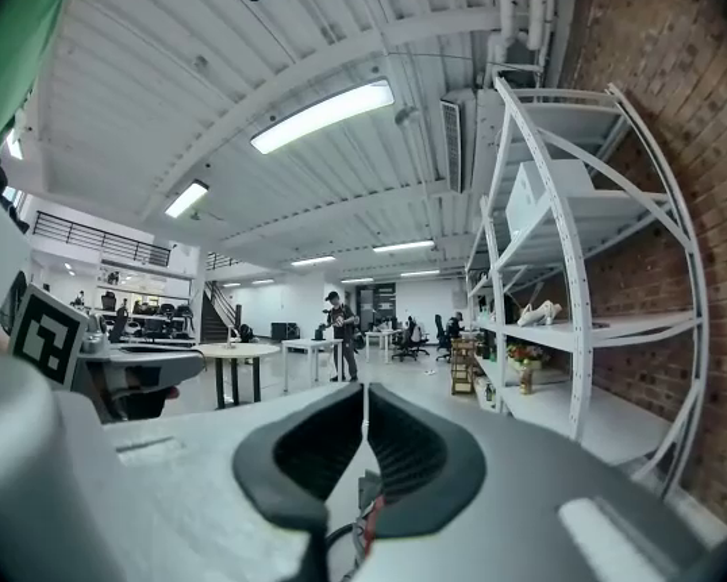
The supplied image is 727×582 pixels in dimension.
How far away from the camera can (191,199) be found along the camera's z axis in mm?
1983

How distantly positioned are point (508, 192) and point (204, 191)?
2957 mm

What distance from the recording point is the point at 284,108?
1.367 m

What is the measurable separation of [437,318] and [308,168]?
461.5 cm

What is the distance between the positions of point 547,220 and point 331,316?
321.5 cm

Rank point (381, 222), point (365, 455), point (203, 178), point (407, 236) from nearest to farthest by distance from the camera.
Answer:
point (365, 455) < point (203, 178) < point (381, 222) < point (407, 236)

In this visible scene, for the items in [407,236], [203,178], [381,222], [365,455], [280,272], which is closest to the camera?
[365,455]

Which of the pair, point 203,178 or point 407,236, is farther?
point 407,236

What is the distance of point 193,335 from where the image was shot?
10.743 feet

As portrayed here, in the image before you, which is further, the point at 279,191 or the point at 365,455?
the point at 279,191

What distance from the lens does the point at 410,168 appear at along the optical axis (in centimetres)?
223.1

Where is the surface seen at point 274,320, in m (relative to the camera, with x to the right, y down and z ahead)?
(-2.547, 0.868, 5.579)

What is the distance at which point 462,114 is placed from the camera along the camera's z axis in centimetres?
119.7

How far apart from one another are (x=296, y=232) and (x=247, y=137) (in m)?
2.492

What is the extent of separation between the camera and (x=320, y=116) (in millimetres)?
1175

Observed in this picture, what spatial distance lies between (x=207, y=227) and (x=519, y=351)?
17.656 ft

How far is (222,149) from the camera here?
172.2 cm

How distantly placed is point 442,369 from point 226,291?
22.633 feet

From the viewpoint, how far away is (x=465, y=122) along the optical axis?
127.4cm

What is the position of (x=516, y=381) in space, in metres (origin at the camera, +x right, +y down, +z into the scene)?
(1.076, 0.646, 1.172)

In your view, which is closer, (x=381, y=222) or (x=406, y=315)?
(x=381, y=222)

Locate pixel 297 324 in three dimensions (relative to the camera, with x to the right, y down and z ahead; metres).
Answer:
(-1.787, 0.930, 5.388)

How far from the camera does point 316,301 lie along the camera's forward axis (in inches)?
209.86
